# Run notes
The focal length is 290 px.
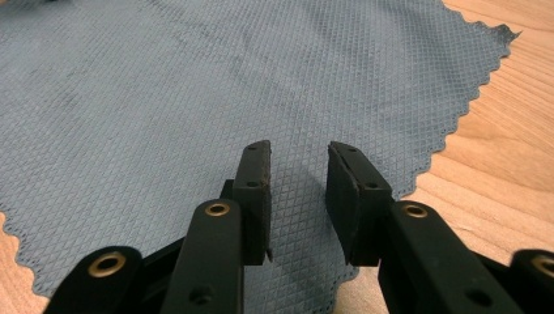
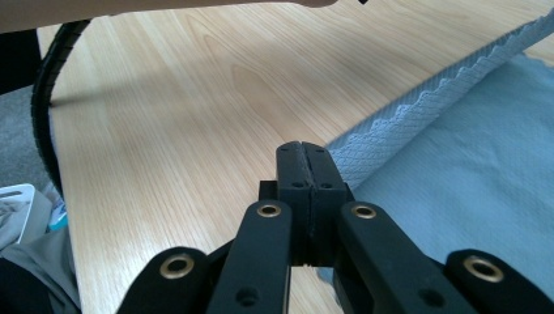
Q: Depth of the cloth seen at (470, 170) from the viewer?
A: 16.4 cm
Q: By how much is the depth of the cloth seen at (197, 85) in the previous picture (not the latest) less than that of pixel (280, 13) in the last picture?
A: 15.1 cm
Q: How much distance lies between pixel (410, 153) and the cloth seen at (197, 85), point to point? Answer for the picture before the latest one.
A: 10.3 cm
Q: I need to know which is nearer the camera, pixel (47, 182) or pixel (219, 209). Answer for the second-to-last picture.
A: Pixel (219, 209)
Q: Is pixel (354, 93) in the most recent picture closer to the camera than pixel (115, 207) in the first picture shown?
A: No
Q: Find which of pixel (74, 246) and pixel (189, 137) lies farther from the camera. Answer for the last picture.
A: Pixel (189, 137)
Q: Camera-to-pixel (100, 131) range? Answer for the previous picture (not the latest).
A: 12.5 cm
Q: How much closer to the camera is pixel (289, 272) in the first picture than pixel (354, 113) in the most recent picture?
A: 10.0 cm
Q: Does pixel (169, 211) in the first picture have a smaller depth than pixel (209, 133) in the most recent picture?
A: Yes
